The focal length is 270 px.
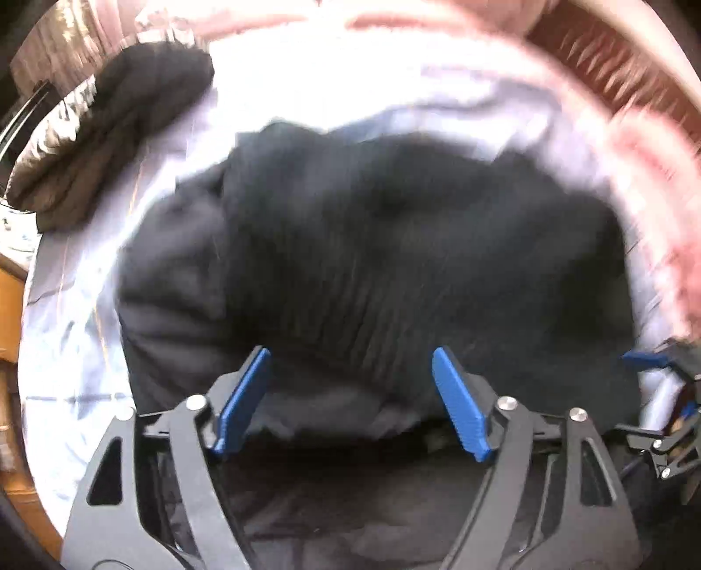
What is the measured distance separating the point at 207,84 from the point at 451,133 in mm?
457

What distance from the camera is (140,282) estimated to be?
0.445ft

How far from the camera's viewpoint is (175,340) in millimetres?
136

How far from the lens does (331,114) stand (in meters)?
0.335

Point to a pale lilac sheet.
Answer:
(75, 333)

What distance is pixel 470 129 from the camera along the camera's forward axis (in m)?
0.365

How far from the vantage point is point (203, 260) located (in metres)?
0.150

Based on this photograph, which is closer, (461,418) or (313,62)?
(461,418)

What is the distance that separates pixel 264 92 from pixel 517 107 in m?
0.536

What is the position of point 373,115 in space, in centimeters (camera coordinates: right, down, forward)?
(3.4, -24.1, 34.3)

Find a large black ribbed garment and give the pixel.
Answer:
(372,264)

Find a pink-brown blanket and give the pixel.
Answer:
(635, 132)

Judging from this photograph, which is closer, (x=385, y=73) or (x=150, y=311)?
(x=150, y=311)

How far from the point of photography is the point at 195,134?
0.304 meters

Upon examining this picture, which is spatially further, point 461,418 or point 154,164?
point 154,164

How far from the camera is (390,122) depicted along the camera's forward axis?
0.341 m

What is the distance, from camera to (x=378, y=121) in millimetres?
339

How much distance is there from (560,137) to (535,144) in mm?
154

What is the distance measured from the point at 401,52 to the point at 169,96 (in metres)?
0.525

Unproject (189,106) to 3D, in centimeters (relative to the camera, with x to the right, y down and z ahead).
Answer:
(-28.0, -30.1, 33.2)
